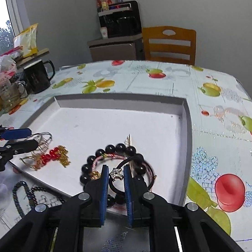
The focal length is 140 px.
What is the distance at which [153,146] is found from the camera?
0.197m

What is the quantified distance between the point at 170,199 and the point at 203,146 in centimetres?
10.1

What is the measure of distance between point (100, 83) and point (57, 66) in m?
1.006

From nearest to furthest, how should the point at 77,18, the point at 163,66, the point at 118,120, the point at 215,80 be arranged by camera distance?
1. the point at 118,120
2. the point at 215,80
3. the point at 163,66
4. the point at 77,18

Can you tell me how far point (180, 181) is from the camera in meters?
0.138

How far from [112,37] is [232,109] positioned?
3.857 ft

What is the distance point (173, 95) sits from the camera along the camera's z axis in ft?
0.995

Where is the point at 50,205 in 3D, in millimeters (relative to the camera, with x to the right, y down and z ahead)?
(-96, 102, 141)

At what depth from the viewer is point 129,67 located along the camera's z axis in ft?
1.597

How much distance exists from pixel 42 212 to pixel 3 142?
33.9 centimetres

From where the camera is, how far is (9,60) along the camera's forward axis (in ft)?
1.500

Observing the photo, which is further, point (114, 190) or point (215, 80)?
point (215, 80)

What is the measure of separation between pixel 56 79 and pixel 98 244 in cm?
60.0

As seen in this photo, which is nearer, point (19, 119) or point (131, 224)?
point (131, 224)

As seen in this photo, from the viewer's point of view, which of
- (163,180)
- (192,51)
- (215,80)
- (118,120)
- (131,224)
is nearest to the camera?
(131,224)

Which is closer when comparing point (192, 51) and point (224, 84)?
point (224, 84)

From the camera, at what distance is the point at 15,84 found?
0.393 metres

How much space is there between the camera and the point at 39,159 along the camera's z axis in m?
0.193

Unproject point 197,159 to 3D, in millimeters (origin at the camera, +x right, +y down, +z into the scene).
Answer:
(100, 44, 173)

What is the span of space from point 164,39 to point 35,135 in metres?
1.085

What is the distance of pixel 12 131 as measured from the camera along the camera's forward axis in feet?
0.600

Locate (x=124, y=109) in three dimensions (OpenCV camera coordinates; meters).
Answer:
(-0.004, -0.032, 0.269)

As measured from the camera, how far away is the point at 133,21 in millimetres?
971
